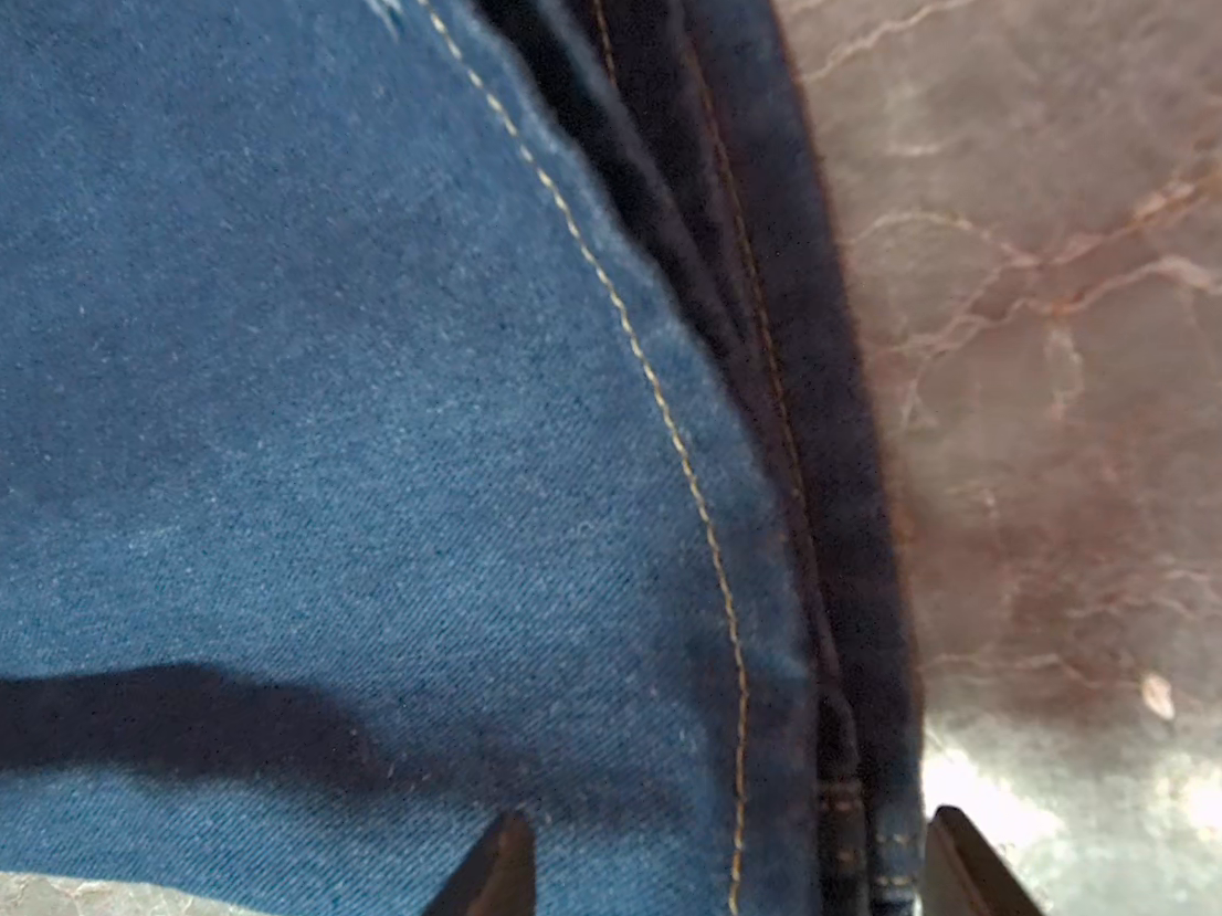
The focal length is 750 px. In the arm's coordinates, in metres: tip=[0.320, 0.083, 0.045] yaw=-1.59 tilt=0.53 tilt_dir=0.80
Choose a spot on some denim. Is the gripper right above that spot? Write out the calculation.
Denim: pixel (278, 462)
Where the gripper would land: (764, 769)
Offset right in the picture ~ -0.081 m
Offset up in the picture ~ 0.042 m
Picture right, in the arm's axes = (cos(yaw), sin(yaw)) = (cos(-1.59), sin(-1.59)) = (-0.019, -1.000)
Picture up, in the arm's axes = (-sin(yaw), cos(yaw)) = (1.000, -0.019)
Move = offset right * picture right + offset up * picture up = -0.081 * (-0.019, -1.000) + 0.042 * (1.000, -0.019) = (0.044, 0.080) m
Goal = tip + move = (0.320, 0.083) + (0.044, 0.080) = (0.364, 0.163) m
Length of the move = sqrt(0.044**2 + 0.080**2) = 0.091 m
Lined up (within 0.02 m)? 0.091 >= 0.02, so no
